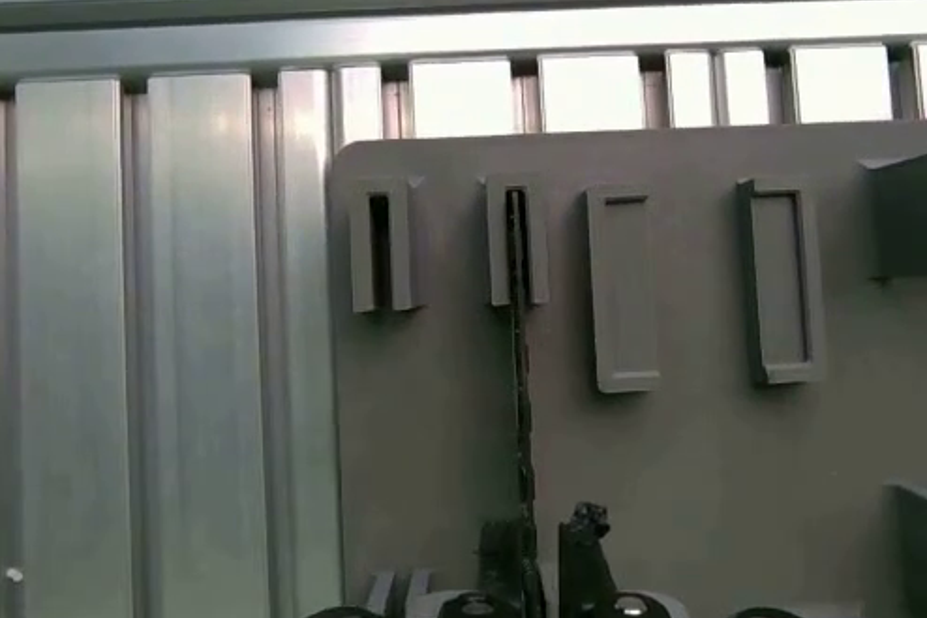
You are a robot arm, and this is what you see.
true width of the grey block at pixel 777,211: 21 mm
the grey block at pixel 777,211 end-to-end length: 57 mm
